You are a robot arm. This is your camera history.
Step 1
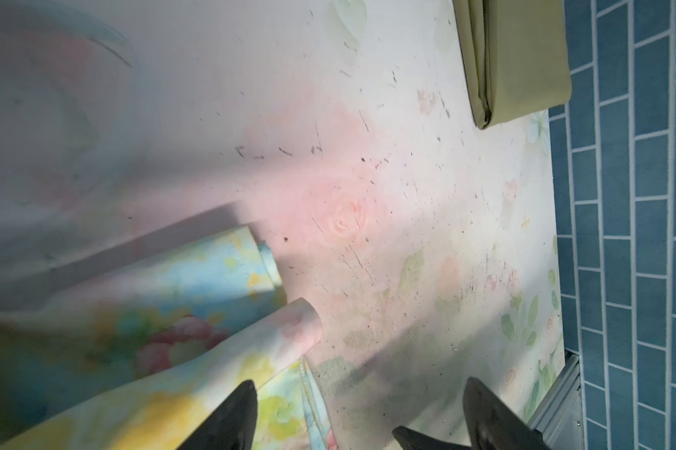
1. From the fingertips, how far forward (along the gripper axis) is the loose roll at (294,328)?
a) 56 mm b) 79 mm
a)
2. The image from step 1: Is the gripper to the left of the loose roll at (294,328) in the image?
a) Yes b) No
b)
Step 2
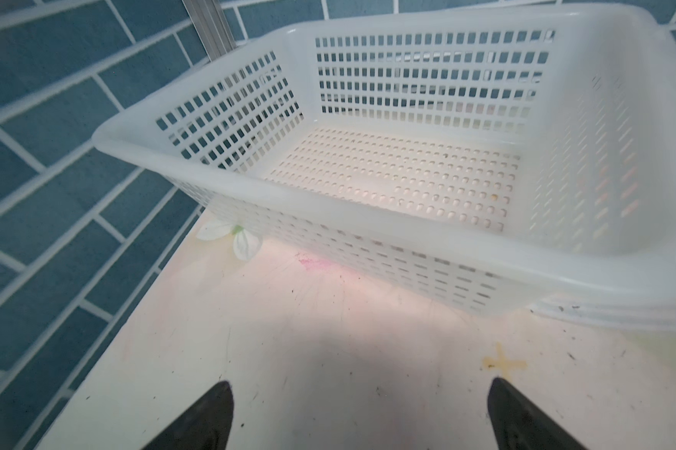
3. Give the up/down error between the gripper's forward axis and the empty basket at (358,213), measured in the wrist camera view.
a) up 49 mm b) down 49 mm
a)
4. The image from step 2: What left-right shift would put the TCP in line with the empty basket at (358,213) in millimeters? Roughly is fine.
Right 1 mm
